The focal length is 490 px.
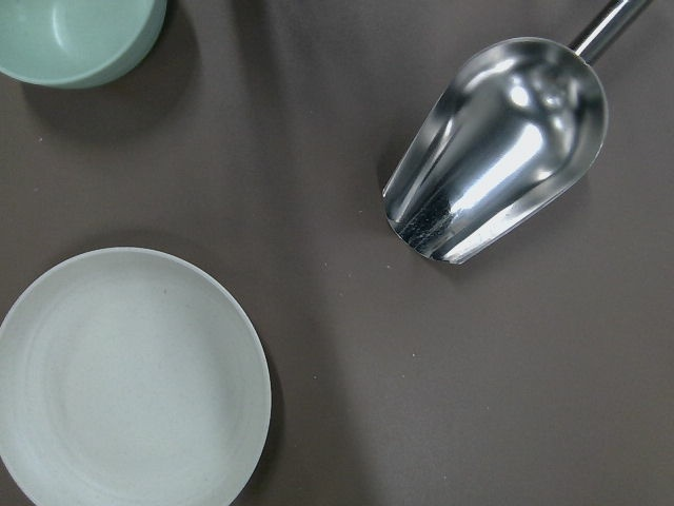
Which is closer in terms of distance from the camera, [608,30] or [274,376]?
[608,30]

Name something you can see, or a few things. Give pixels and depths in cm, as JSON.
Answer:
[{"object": "plate", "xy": [132, 381], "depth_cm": 34.9}, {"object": "metal scoop", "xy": [494, 148], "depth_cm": 30.3}]

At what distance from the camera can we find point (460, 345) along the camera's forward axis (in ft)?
1.08

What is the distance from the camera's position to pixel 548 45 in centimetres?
28.6

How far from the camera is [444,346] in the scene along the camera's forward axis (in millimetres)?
331

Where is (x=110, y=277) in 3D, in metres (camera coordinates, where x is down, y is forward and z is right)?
(0.019, 0.343, -0.161)

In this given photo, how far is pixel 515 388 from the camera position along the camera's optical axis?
32.8 cm

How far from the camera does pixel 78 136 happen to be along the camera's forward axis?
0.35 m

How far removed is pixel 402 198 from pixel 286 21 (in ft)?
0.49

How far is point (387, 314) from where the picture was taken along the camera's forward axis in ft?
1.10

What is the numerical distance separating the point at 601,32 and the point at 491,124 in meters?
0.08

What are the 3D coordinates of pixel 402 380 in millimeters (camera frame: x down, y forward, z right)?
(88, 334, 44)

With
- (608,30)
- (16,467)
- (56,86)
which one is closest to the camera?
(608,30)

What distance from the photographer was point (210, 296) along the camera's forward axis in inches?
13.24

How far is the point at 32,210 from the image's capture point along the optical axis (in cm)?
35.7

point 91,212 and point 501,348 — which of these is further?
point 91,212

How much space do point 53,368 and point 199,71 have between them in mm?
237

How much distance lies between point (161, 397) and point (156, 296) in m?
0.07
